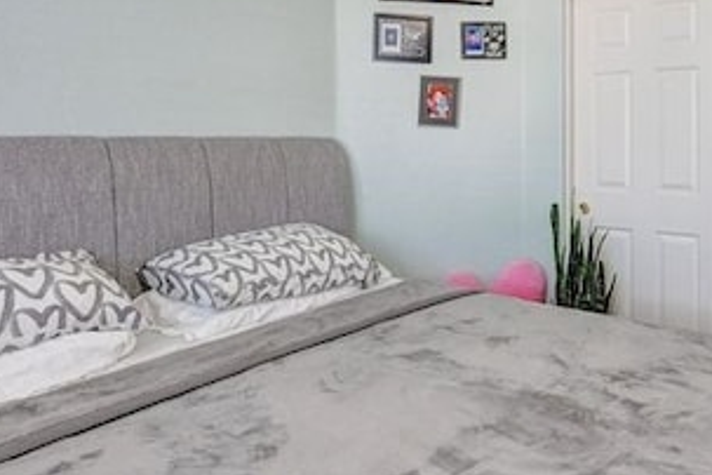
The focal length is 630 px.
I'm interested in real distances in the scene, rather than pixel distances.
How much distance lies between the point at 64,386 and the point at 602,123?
2.32 metres

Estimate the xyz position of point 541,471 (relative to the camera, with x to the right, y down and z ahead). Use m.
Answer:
(0.31, 0.38, 1.05)

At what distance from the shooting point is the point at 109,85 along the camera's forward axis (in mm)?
2405

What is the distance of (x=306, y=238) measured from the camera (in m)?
2.37

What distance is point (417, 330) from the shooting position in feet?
6.01

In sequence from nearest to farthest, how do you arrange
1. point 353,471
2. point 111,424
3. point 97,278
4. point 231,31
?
point 353,471 → point 111,424 → point 97,278 → point 231,31

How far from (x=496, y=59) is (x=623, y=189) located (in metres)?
0.91

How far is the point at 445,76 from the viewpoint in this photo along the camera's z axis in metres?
3.07

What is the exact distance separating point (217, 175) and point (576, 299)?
1.66m

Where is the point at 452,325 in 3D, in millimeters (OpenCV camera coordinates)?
(288, 245, 1844)

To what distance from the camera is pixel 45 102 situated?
7.46 ft

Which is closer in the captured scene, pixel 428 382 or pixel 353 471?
pixel 353 471

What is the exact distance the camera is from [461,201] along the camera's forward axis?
318 centimetres

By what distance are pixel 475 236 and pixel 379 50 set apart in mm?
1042

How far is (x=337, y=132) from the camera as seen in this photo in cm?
311

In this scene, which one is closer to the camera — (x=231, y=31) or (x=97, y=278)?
(x=97, y=278)

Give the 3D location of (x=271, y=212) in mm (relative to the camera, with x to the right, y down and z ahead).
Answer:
(-307, -116, 2721)

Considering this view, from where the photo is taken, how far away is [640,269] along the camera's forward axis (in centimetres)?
281

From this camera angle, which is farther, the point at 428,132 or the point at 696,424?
the point at 428,132

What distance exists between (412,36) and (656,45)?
1.18m

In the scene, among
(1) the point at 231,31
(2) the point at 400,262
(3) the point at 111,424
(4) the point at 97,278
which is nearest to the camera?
(3) the point at 111,424

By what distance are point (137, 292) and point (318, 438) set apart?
1.28 metres

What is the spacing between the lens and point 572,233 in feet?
9.77
